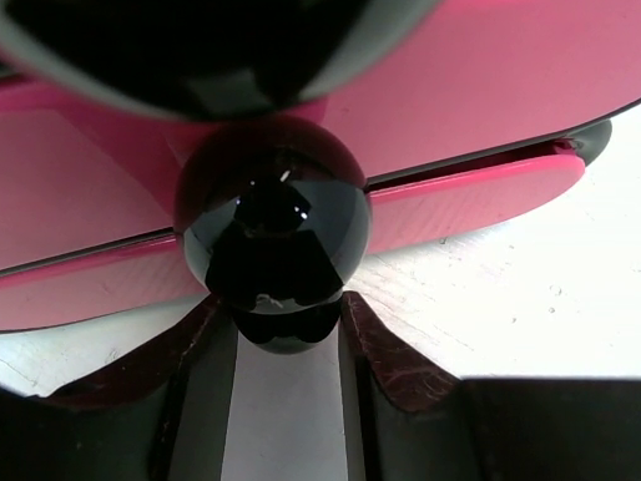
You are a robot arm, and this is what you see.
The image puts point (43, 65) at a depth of 4.8 centimetres.
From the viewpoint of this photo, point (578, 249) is 17.6 centimetres away.
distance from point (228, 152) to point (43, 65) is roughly 2.6 centimetres
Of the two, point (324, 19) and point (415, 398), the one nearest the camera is point (324, 19).
